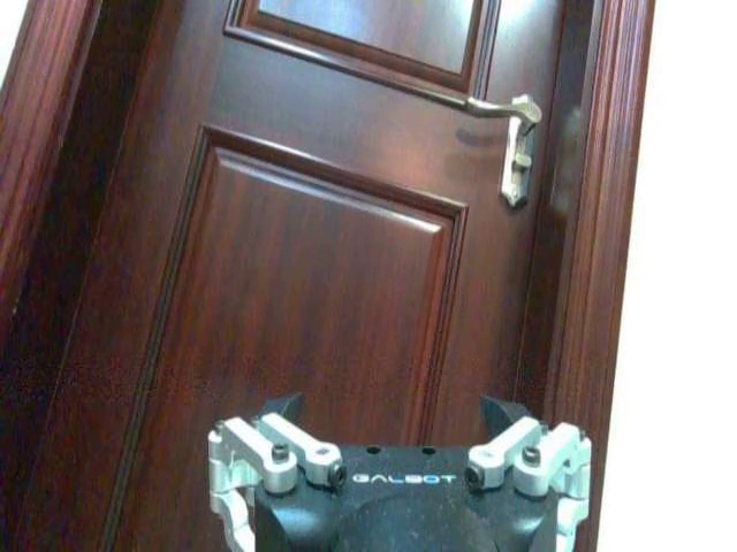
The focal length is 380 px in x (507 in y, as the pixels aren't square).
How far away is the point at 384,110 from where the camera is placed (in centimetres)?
62.5

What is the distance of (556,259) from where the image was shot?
0.528m

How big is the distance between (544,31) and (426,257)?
369 mm

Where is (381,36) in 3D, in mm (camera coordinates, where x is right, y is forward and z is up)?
(14, 641, 310)

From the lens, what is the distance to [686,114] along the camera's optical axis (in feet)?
1.735

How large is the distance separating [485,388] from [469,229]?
0.190 metres

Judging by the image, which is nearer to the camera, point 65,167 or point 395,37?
point 65,167

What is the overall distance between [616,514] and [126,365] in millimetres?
697

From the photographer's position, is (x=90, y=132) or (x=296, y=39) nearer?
(x=90, y=132)

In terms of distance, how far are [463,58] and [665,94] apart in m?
0.298

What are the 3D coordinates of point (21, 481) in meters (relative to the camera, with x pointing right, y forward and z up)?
(-0.499, 0.524, -0.220)

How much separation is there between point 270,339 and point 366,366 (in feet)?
0.501

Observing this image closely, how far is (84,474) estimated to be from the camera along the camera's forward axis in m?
0.543

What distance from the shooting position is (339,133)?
24.31 inches

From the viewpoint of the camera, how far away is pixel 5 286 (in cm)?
46.9

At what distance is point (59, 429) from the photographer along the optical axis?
1.791ft

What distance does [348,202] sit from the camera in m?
0.605

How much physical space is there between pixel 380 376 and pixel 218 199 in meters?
0.334

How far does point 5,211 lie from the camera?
0.475m

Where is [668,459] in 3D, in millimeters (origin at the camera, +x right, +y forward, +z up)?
(374, 466, -175)
